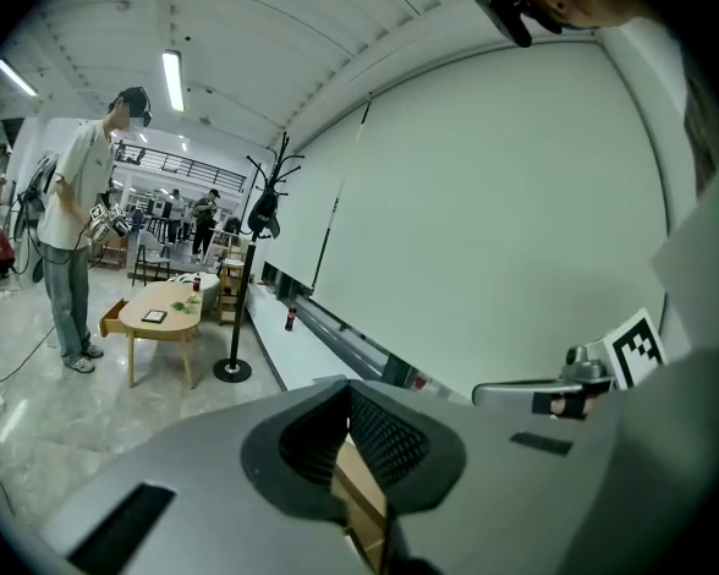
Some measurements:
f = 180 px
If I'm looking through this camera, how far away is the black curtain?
I don't see any black curtain in this image.

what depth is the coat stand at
From where the picture was taken, the coat stand is about 43.3 in away.

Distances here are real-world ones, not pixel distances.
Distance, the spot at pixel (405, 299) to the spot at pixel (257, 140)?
The distance separating the spot at pixel (405, 299) and the spot at pixel (257, 140) is roughly 152.0 in.

